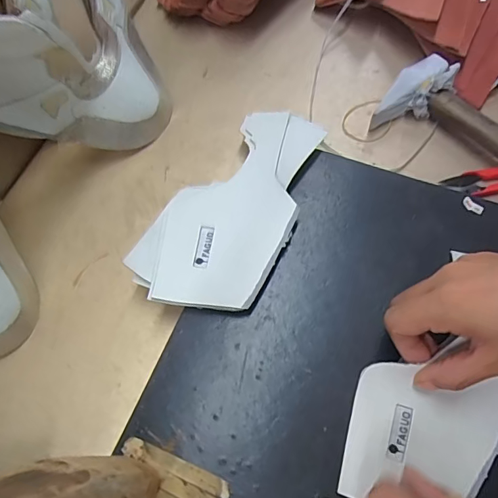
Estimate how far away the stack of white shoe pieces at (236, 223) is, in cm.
35.5
